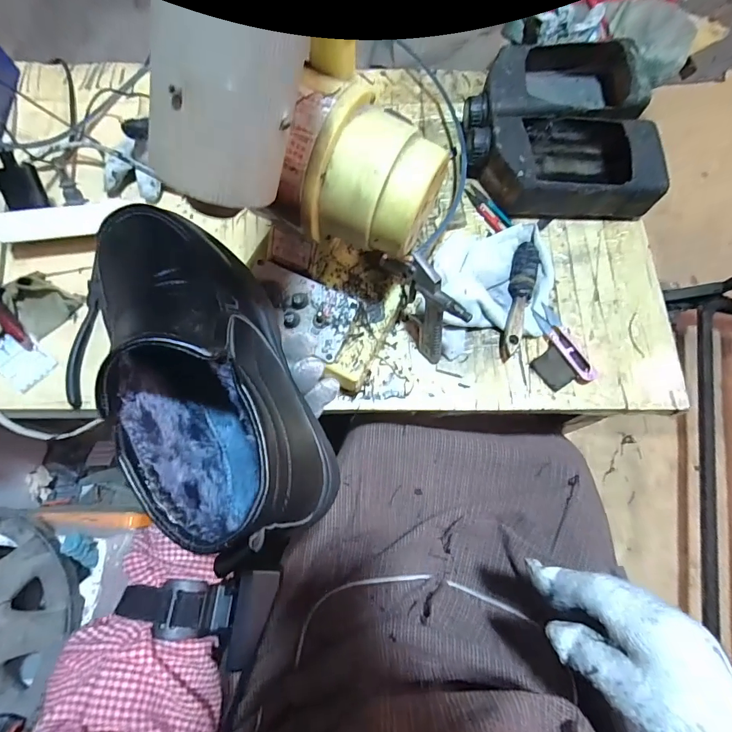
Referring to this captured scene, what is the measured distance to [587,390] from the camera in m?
0.461

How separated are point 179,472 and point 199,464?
0.026 meters

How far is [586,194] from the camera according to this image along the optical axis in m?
0.483

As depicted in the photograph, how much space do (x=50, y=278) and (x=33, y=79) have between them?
0.318 metres

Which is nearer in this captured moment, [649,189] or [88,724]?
[88,724]

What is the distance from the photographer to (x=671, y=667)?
0.831 feet

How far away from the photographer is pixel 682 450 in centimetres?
96.4

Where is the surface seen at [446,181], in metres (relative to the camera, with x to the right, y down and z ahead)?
(0.107, -0.245, 0.549)

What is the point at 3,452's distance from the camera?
0.727 metres

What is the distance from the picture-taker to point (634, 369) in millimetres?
471

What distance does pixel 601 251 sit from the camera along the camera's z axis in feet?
1.702

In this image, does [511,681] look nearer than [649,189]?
Yes

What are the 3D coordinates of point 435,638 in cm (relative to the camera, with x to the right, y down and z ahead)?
(6.5, 25.6, 38.9)

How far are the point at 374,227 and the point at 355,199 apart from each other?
27mm

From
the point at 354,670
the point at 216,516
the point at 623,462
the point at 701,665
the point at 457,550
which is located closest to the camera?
the point at 216,516

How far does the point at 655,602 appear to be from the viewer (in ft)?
0.932

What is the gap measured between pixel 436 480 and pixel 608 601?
22.2 cm

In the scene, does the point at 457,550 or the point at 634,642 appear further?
the point at 457,550

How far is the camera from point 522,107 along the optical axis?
1.674 ft

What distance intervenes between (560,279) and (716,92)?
1092mm

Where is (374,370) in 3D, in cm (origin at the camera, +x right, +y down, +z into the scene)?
(1.0, 0.5, 46.5)

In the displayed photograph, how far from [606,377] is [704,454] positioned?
596 millimetres

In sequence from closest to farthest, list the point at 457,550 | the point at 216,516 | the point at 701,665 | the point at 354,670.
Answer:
the point at 216,516
the point at 701,665
the point at 354,670
the point at 457,550
